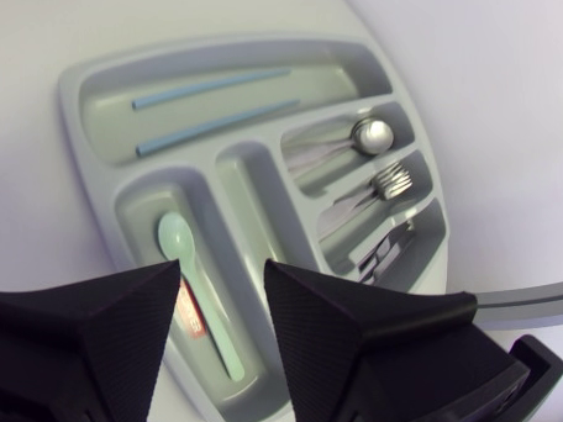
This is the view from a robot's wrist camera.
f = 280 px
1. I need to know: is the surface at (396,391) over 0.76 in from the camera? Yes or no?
yes
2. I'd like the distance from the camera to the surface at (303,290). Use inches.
3.5 in
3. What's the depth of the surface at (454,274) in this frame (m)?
0.533 m
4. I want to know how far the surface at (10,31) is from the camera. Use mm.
141 mm
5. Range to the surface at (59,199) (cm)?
17.7 cm
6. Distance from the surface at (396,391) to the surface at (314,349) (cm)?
4.1 cm
